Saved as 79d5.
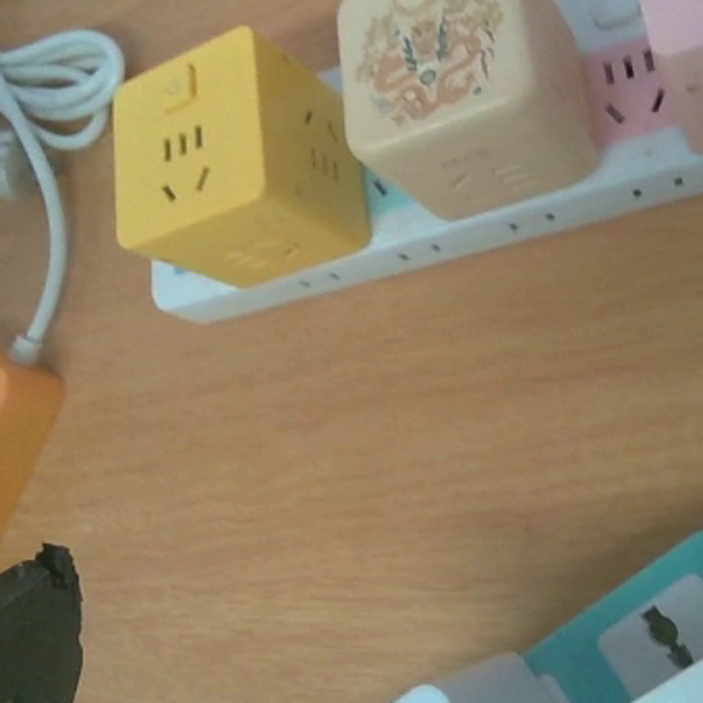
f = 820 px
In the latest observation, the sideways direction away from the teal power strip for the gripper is left.
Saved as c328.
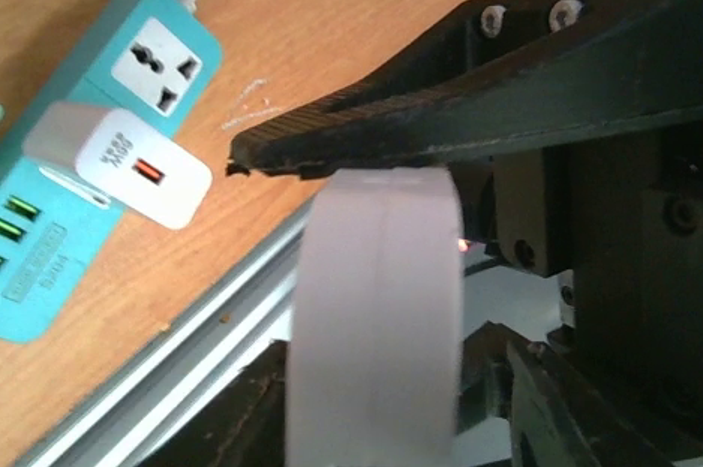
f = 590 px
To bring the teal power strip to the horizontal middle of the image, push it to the right.
